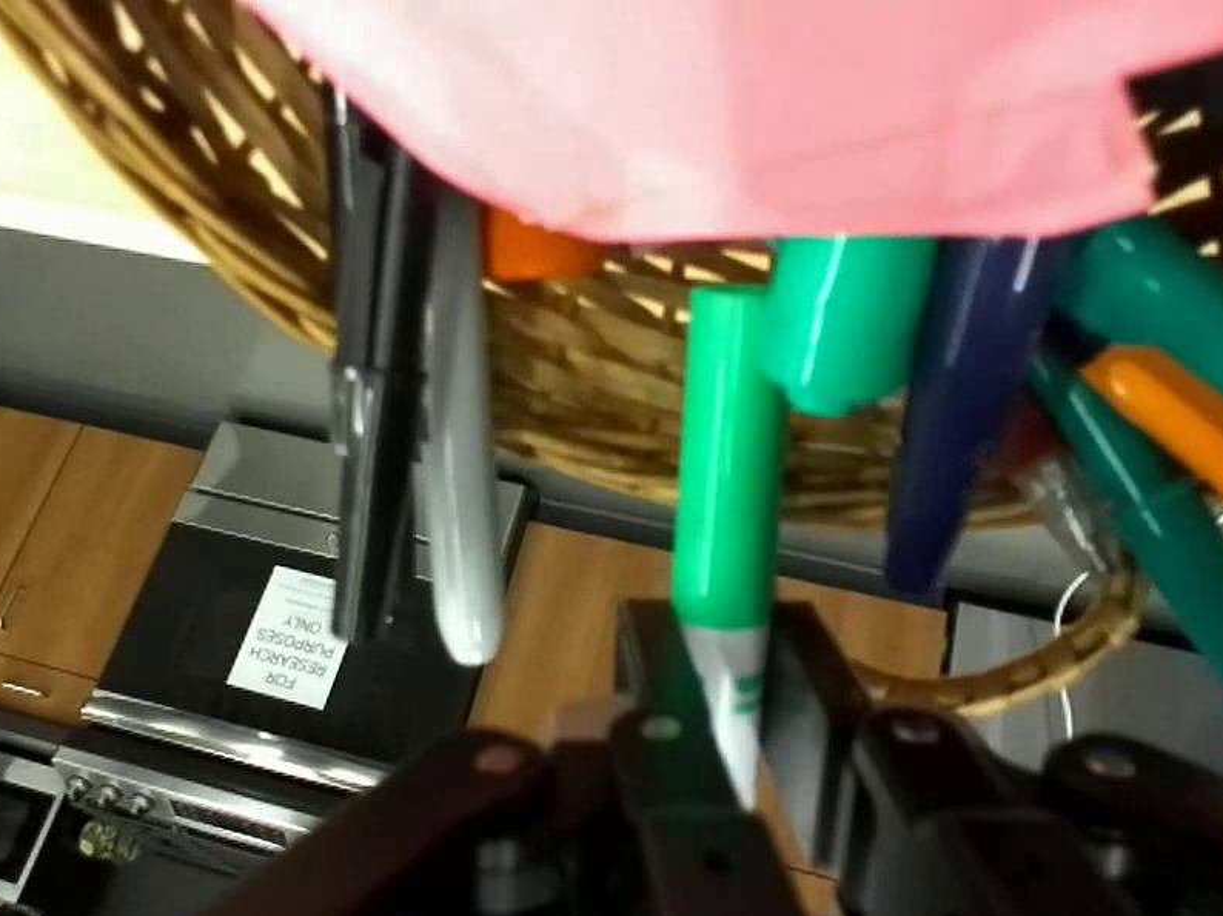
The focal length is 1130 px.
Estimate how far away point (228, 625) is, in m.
2.340
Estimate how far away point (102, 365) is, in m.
2.522
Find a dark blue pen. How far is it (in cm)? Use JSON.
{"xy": [946, 387], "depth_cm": 12.4}
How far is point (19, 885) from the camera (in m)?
2.373
